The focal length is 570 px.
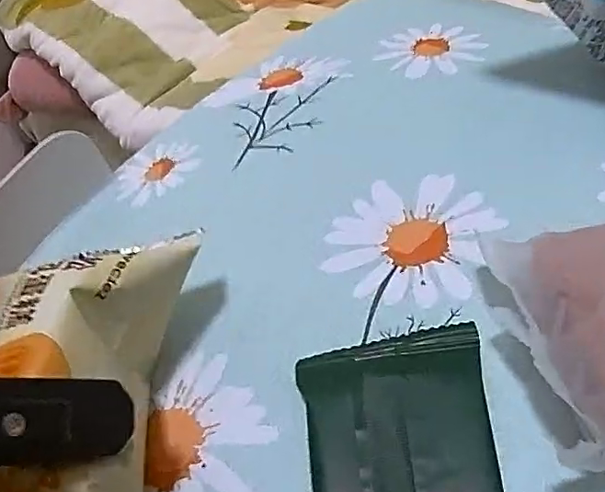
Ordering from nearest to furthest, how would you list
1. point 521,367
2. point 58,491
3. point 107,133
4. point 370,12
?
point 58,491 < point 521,367 < point 370,12 < point 107,133

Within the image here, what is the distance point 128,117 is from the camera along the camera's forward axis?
0.60m

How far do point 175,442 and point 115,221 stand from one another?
11.1 centimetres

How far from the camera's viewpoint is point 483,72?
0.756ft

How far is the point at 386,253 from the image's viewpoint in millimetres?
178

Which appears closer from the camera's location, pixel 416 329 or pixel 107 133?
pixel 416 329

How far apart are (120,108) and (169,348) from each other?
500 millimetres

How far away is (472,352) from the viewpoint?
0.476ft

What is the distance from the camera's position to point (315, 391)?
0.500ft

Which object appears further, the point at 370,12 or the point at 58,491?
the point at 370,12

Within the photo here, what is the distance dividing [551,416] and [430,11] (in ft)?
0.74

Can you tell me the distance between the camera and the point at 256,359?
0.549 feet

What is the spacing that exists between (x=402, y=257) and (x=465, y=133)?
0.06 metres

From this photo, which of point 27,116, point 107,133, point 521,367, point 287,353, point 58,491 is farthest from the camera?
point 27,116

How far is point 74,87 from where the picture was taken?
0.66 m

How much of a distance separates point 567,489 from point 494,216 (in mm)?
91

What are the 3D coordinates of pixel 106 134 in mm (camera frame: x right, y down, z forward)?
(-240, -145, 654)

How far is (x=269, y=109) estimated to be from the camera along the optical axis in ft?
0.83

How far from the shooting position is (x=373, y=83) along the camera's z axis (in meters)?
0.24

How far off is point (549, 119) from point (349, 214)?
3.37 inches

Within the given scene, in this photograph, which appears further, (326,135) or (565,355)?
(326,135)

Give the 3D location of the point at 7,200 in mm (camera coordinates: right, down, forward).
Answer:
(-120, -26, 209)

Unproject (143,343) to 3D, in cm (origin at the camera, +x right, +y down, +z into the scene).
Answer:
(-4.8, 2.6, 16.3)
